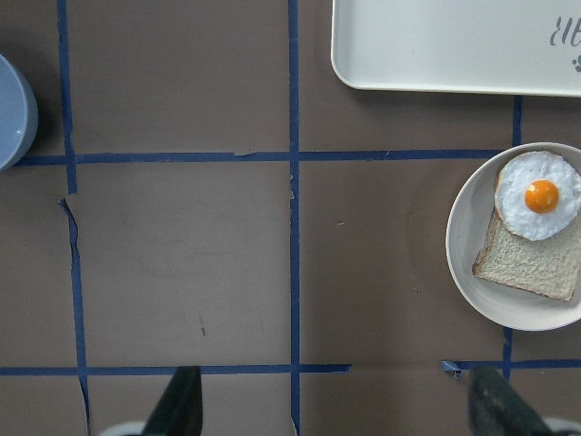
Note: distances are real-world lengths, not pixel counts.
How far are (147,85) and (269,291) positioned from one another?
10.06 inches

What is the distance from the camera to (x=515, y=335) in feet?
1.607

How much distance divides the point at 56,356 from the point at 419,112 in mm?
482

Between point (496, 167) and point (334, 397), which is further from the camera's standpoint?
point (334, 397)

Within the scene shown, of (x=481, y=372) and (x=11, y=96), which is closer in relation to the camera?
(x=481, y=372)

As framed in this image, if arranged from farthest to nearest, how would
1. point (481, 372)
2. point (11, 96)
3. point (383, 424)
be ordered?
point (383, 424) → point (11, 96) → point (481, 372)

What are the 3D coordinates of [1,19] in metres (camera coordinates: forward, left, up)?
(0.459, 0.300, 0.206)

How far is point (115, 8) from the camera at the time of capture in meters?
0.458

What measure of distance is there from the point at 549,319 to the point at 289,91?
370 millimetres

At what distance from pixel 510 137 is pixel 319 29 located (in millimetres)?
234

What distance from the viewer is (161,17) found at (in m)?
0.458

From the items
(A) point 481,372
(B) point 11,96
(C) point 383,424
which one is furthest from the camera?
(C) point 383,424

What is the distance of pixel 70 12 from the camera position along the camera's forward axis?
45.8cm

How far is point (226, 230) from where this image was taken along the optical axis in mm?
480

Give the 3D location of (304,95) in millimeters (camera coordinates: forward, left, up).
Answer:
(466, -15, 130)

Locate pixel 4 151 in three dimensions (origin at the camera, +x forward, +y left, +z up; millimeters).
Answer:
(454, 293, 69)

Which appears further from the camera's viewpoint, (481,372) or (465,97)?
(465,97)

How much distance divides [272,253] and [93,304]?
206 mm

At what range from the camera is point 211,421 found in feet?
1.645

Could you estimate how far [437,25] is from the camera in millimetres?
457

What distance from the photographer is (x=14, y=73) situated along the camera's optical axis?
415 millimetres

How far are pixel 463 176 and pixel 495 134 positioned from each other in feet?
0.183

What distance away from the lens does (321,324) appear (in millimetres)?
490
